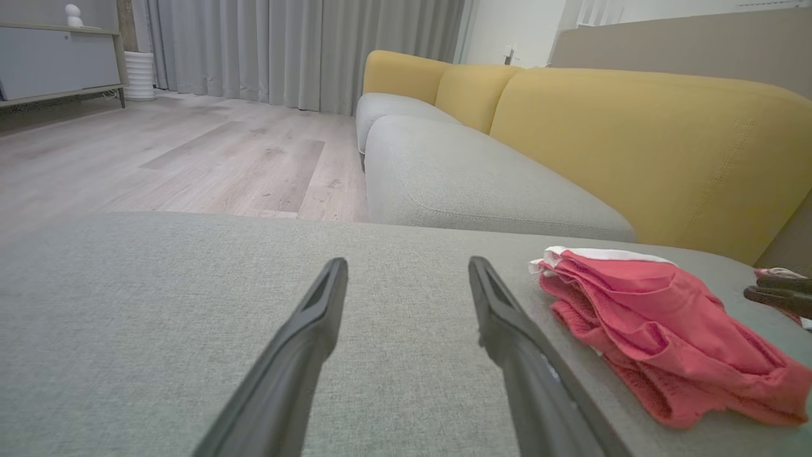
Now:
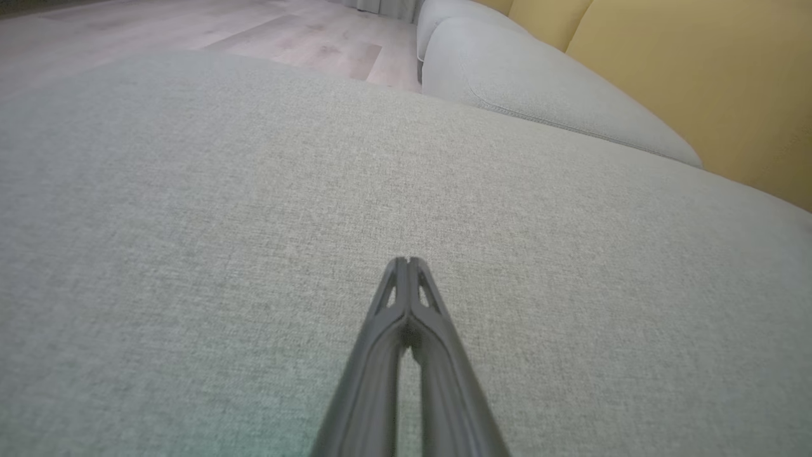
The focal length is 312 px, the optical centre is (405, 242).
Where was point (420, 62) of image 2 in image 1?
[362, 154]
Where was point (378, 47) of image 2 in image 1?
[321, 142]
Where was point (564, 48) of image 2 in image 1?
[488, 130]
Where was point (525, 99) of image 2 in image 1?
[460, 199]
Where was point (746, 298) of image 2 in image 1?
[718, 443]
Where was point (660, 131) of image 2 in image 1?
[588, 205]
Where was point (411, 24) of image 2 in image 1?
[350, 117]
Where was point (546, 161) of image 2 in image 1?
hidden
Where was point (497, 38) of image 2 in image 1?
[426, 134]
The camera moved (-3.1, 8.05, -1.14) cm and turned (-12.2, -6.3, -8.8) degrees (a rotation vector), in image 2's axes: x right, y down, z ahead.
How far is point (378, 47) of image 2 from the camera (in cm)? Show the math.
Match in image 1: (321, 142)
Lens distortion: small
Corrected for the turn = (321, 142) rotated by (12.2, 6.3, 8.8) degrees = (373, 55)
Shift in y = 55 - 47 = 8 px, too small to triangulate
Depth: about 201.6 cm
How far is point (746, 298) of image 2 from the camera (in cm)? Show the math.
Match in image 1: (718, 443)
Lens distortion: too large to triangulate
Depth: about 19.7 cm
